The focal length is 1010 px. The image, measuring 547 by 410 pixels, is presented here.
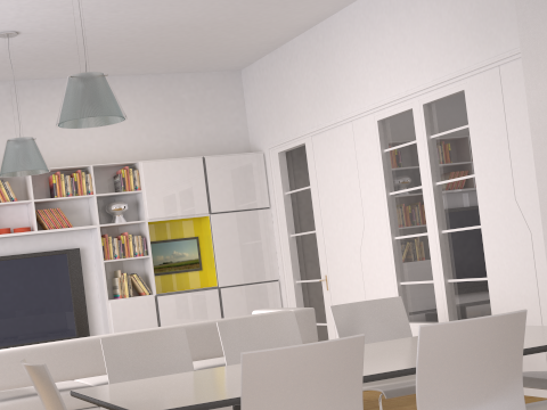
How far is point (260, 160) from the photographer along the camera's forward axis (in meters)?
11.5

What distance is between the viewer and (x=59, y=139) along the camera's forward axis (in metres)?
11.0

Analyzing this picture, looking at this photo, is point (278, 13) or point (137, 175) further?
point (137, 175)

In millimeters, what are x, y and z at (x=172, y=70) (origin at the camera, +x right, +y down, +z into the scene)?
(-1142, -1520, 11445)

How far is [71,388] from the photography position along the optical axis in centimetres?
675

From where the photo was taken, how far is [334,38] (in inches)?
388

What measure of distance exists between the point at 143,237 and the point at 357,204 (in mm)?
2658

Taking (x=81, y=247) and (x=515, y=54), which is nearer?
(x=515, y=54)

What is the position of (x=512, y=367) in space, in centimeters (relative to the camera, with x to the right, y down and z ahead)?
(91, 62, 389)

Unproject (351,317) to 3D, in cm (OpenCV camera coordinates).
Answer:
(45, 65, 586)

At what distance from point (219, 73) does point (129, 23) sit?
2840 mm

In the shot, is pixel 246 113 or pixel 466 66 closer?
pixel 466 66

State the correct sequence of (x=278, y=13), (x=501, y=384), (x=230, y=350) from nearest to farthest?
1. (x=501, y=384)
2. (x=230, y=350)
3. (x=278, y=13)

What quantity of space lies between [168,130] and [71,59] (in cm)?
167

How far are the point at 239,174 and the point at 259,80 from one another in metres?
1.10

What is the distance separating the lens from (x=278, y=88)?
11092 mm

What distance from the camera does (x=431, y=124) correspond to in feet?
28.0

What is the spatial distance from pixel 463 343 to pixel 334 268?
6517 mm

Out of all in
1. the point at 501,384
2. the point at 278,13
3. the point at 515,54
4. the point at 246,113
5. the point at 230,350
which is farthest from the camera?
the point at 246,113

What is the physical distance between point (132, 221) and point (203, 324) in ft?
14.1

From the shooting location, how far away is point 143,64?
35.9 ft

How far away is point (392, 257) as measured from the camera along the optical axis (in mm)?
9206

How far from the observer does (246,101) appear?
470 inches
